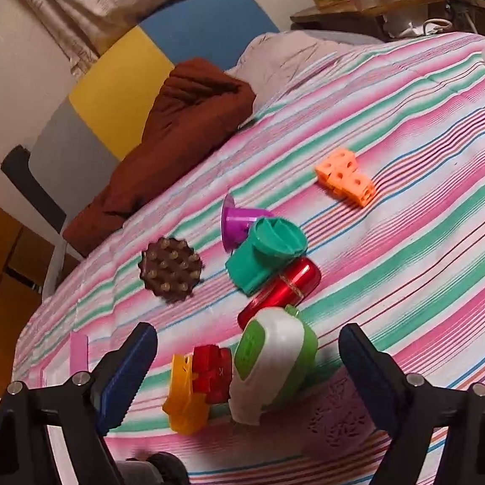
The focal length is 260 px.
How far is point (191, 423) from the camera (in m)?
0.164
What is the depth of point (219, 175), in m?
0.351
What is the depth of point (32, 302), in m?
0.997
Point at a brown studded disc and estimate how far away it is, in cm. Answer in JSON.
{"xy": [169, 272], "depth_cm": 25.0}
